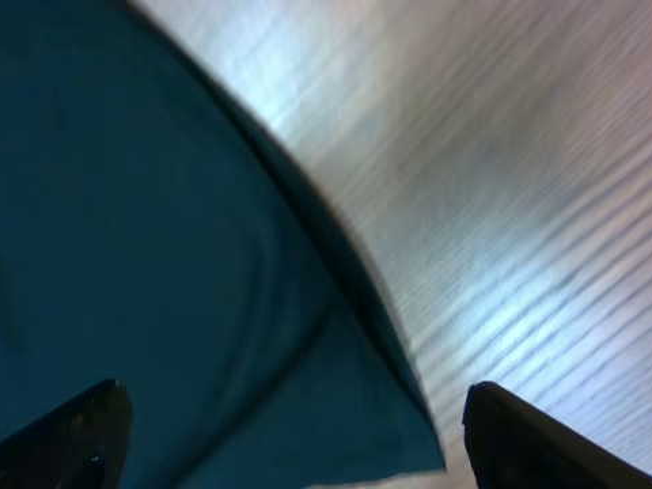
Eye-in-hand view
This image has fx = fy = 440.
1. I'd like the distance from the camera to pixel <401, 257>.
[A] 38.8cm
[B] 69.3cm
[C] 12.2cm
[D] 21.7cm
D
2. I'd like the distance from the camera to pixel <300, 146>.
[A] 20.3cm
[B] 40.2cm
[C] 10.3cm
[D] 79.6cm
A
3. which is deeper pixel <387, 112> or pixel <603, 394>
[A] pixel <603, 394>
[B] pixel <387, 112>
A
